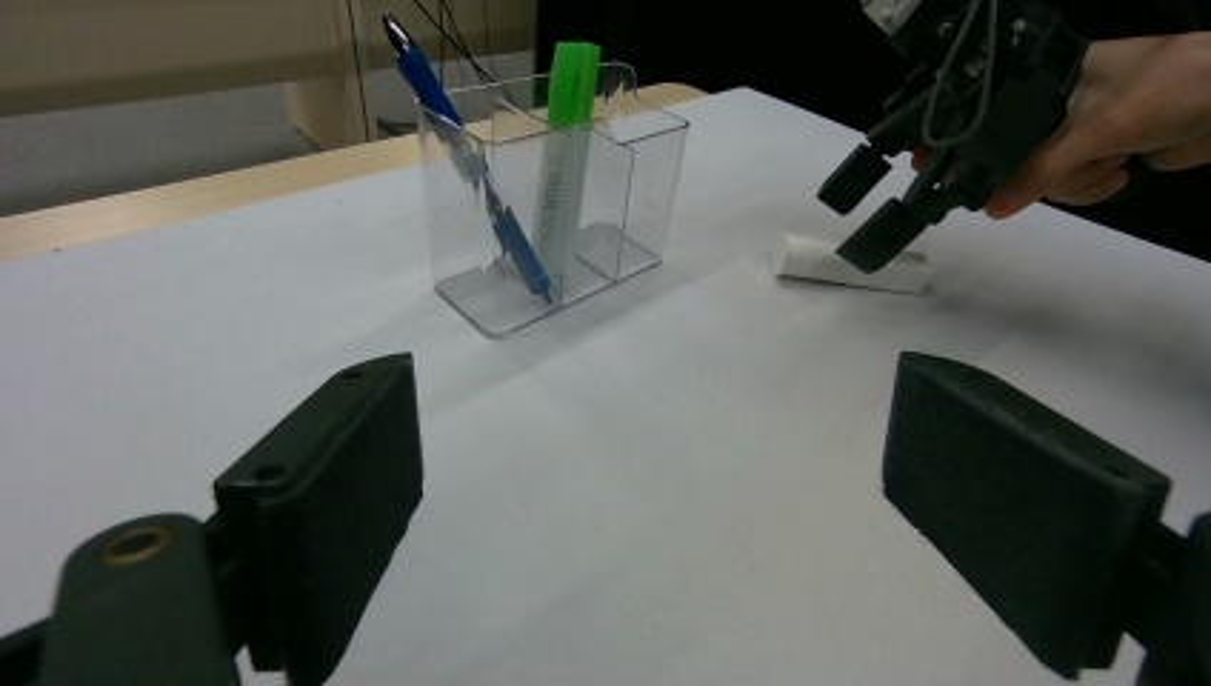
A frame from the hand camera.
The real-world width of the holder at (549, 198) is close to 134 mm.
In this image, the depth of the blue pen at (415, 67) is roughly 264 mm.
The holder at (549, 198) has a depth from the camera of 279 mm.
